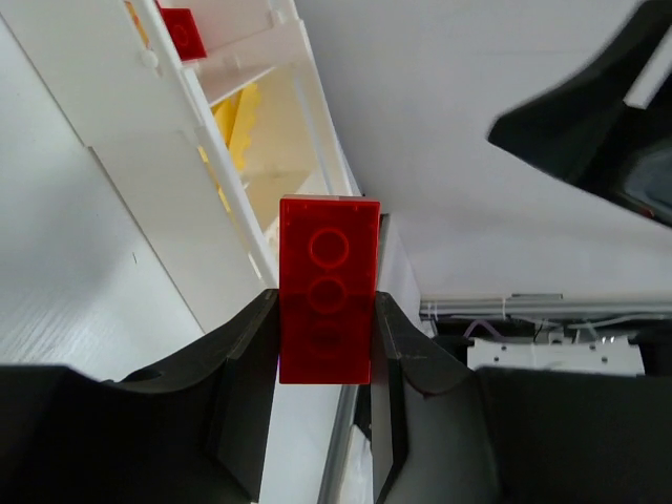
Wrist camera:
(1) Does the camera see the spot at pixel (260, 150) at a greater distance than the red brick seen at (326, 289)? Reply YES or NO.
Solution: YES.
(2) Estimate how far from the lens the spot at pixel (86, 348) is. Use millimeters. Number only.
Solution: 221
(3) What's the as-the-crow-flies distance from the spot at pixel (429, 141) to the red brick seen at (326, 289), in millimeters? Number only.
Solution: 547
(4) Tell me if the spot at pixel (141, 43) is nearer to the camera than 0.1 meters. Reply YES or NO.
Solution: NO.
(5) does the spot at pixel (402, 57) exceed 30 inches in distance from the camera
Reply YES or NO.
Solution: NO.
